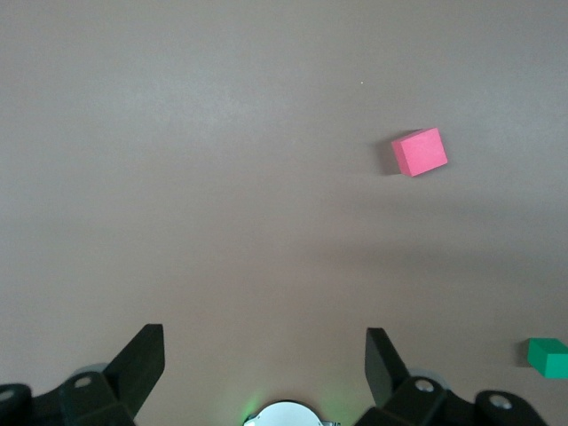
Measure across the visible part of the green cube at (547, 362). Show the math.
Real span ≈ 7.1 cm
Edge pixels: (547, 338), (547, 378)
Span in the image = 378 - 338 = 40 px
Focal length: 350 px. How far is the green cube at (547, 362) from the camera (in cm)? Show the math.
Distance = focal length · real span / span in the image = 350 · 7.1 / 40 = 62.1 cm
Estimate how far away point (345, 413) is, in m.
0.711
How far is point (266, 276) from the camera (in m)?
0.659
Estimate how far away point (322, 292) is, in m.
0.659
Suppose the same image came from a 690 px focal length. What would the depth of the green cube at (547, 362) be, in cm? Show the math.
Distance = focal length · real span / span in the image = 690 · 7.1 / 40 = 122.5 cm
